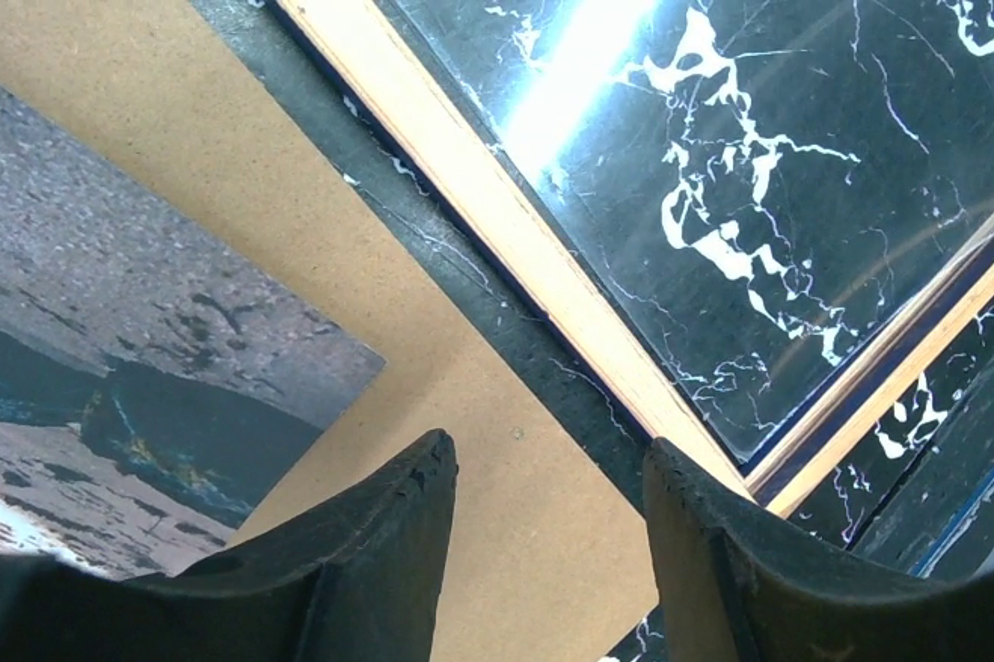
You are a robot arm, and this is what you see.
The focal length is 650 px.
The straight-line distance between the gripper tips and the plain brown backing board at (x=122, y=67) is 5.0 in.
